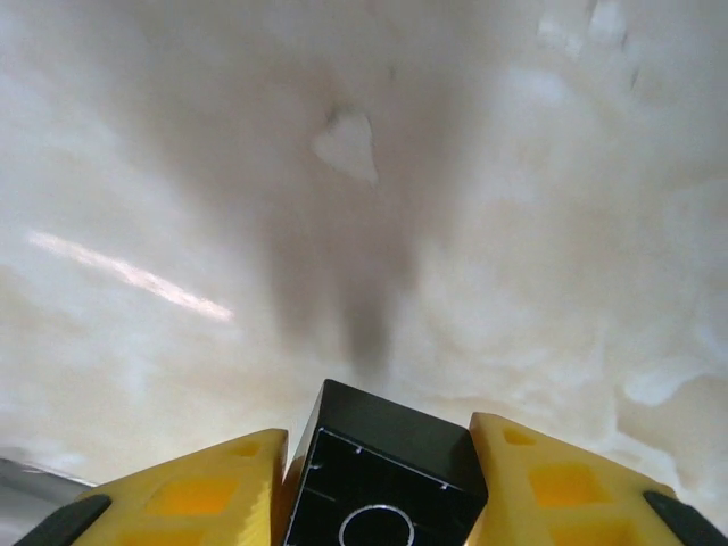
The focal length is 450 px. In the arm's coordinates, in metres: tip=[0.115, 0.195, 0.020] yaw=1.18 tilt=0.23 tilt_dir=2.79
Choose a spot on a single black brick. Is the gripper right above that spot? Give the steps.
Single black brick: pixel (381, 471)
Going straight down, the gripper lands at: (367, 446)
Gap right in the image ≈ 0.002 m
Gap up in the image ≈ 0.008 m (measured parallel to the ground, though from here the point appears below the landing spot)
Image right, in the arm's axes = (cos(yaw), sin(yaw)) = (cos(1.18), sin(1.18)) = (0.381, 0.925)
Image up, in the arm's axes = (-sin(yaw), cos(yaw)) = (-0.925, 0.381)
Move = gap right * image right + gap up * image up = 0.002 * (0.381, 0.925) + 0.008 * (-0.925, 0.381) = (-0.007, 0.005) m
Goal = tip + move = (0.115, 0.195) + (-0.007, 0.005) = (0.108, 0.200) m
Distance to move = sqrt((-0.007)^2 + 0.005^2) = 0.009 m
Lined up (within 0.02 m)? 0.009 < 0.02, so yes
